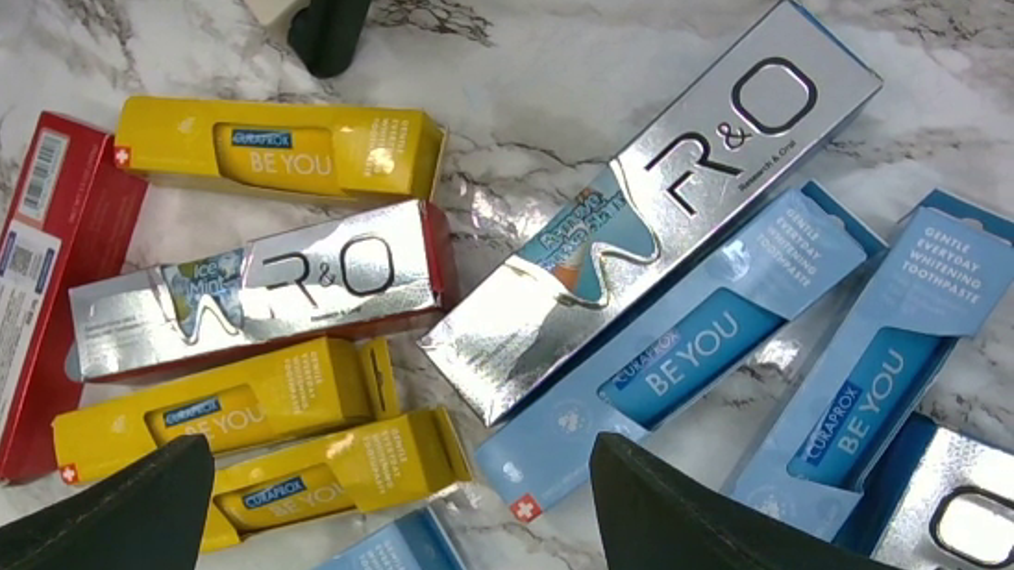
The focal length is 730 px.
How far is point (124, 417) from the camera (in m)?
0.351
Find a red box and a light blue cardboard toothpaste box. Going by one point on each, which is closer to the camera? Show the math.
Red box: at (74, 213), depth ~ 35.6 cm
Light blue cardboard toothpaste box: at (802, 245), depth ~ 26.0 cm
Comparison: 26.0 < 35.6
Closer: light blue cardboard toothpaste box
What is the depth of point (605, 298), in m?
0.272
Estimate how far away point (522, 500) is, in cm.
28.9
